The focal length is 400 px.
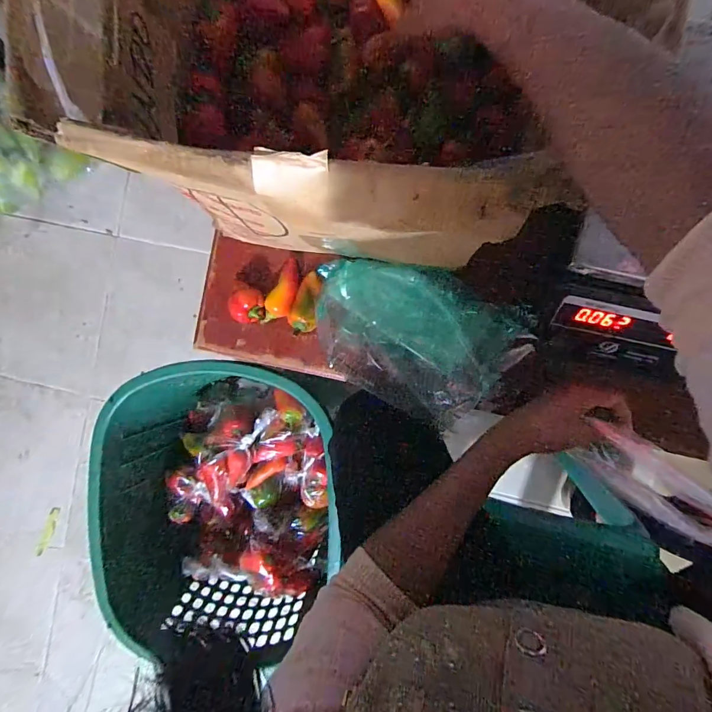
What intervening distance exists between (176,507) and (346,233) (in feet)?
1.820

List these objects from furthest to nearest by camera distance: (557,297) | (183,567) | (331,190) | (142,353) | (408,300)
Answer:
(142,353)
(183,567)
(408,300)
(557,297)
(331,190)

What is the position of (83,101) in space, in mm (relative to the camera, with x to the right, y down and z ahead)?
(-194, -182, 289)

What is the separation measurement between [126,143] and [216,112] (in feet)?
0.636

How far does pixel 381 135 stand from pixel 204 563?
0.688m

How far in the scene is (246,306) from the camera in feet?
1.586

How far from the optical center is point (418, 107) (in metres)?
0.438

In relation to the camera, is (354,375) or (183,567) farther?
(183,567)

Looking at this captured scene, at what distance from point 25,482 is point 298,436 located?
0.946m

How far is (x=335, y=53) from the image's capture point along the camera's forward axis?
1.449 feet

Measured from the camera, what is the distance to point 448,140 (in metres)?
0.446

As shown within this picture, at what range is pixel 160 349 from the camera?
1.004 meters

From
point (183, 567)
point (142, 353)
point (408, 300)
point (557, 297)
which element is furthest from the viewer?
point (142, 353)

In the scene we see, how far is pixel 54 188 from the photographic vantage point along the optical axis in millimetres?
900

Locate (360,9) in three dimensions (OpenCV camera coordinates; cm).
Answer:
(0.5, -37.0, 43.2)

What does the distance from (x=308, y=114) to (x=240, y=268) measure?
19.3cm

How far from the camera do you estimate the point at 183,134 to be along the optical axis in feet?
1.274

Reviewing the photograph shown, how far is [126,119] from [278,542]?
1.941 ft

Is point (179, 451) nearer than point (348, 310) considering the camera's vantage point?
No

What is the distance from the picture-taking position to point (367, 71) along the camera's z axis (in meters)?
0.431

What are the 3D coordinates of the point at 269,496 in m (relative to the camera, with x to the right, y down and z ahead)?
(-0.141, 0.230, 0.662)

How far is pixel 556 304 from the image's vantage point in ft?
1.381

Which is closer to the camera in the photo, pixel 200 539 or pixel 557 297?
pixel 557 297
